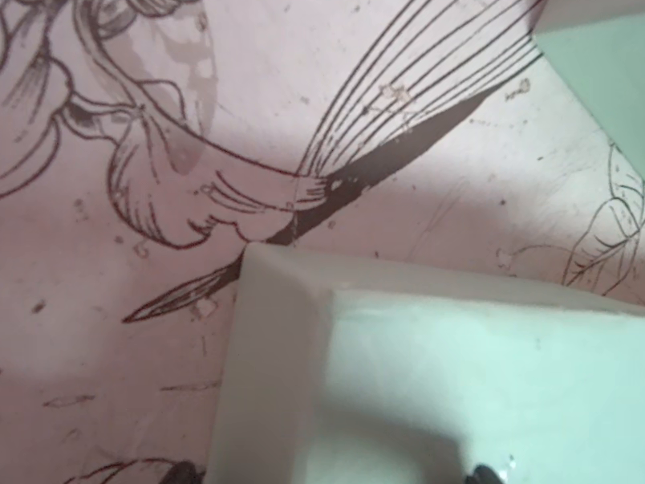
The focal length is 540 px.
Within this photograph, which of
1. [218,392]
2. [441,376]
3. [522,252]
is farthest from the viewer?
[522,252]

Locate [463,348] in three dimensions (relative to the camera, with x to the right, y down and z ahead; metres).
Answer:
(0.023, 0.016, 0.091)

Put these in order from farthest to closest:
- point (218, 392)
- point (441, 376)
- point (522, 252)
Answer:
point (522, 252)
point (218, 392)
point (441, 376)

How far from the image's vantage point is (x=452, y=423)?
0.093 metres

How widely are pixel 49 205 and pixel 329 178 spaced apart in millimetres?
53

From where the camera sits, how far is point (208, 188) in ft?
0.338

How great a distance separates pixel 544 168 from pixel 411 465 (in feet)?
0.295

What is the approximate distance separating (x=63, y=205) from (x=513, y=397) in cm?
8.5

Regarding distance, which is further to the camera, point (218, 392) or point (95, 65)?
point (218, 392)

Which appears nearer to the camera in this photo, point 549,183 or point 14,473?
point 14,473

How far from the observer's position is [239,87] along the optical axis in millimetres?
103

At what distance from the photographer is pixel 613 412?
0.115 metres

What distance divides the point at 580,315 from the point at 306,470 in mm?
60

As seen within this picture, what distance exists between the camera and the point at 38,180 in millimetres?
90

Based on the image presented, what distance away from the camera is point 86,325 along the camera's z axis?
9.7 cm

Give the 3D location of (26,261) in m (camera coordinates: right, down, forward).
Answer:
(-0.049, 0.003, 0.091)

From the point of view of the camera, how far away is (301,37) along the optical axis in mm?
107

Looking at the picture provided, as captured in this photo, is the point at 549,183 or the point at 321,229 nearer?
the point at 321,229

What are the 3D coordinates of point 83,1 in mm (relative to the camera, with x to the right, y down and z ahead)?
(-40, -38, 88)

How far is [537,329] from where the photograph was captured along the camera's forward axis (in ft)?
0.324

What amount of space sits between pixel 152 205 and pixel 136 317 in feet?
0.063

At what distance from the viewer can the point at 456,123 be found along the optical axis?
129mm
